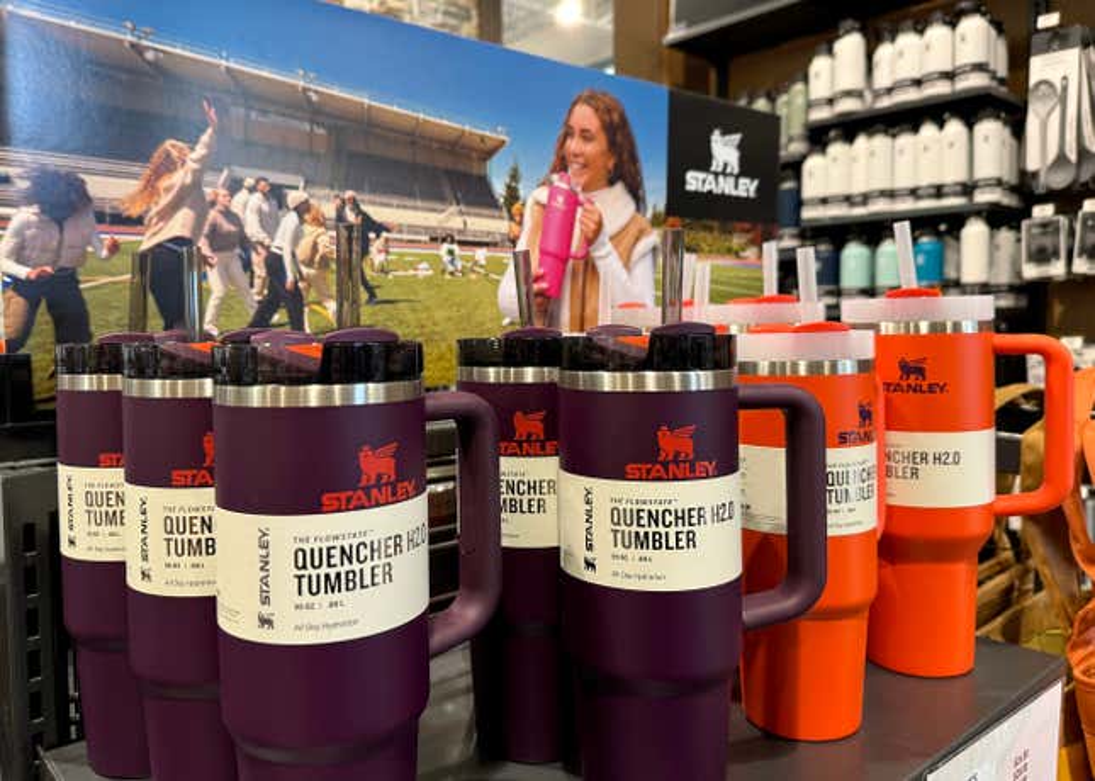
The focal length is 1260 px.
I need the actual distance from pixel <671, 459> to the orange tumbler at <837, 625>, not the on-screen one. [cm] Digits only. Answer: 18.8
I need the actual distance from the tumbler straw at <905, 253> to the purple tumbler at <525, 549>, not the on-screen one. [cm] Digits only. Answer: 34.0
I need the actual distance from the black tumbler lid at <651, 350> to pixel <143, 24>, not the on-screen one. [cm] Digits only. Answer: 52.6
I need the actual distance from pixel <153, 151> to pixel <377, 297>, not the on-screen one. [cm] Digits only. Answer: 21.3
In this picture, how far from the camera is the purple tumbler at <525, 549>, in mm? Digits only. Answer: 711
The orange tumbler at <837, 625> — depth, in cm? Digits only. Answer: 74.7
